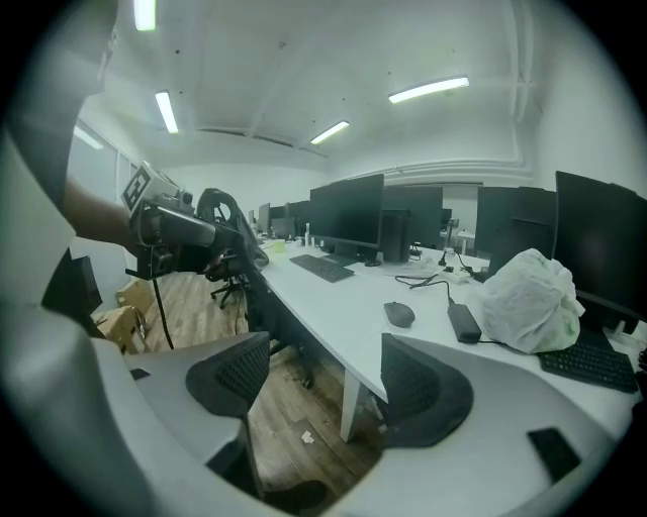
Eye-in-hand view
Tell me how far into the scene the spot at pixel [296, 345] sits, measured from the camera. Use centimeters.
It's about 83.3 cm away.
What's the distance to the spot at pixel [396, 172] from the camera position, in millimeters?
Somewhere near 3132 mm.
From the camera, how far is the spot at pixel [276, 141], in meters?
Looks like 3.950 m.
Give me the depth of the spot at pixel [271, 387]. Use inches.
That's 31.6 in.
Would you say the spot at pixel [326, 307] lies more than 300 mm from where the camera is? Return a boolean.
True
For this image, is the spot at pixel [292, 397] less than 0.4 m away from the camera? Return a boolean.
False
